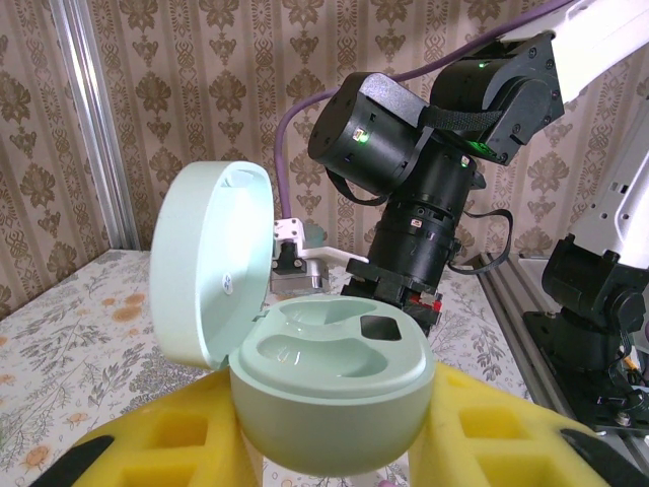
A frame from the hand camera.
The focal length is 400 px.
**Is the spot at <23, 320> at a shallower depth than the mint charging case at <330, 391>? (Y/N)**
N

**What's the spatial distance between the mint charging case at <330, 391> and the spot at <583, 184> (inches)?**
30.5 inches

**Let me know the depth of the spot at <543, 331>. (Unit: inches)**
20.4 inches

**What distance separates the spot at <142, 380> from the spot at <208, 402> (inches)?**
17.4 inches

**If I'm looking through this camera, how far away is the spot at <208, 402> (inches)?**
2.9 inches

